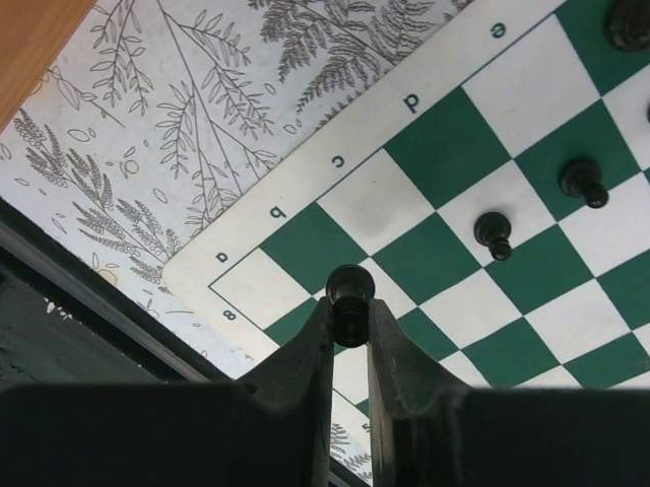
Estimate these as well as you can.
**Question:** i need the depth for the spot at pixel (291, 54)
Measure in inches. Number only.
**Answer:** 6.4

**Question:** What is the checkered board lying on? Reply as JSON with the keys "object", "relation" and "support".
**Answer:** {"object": "checkered board", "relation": "on", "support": "white surface with a leafy plant print"}

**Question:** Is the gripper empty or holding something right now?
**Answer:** Holding something

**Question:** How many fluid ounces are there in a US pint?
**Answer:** There are 16 US fluid ounces in a US pint.

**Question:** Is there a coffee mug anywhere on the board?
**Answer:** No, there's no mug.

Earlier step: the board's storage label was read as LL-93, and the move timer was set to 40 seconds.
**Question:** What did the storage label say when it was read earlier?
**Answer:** LL-93

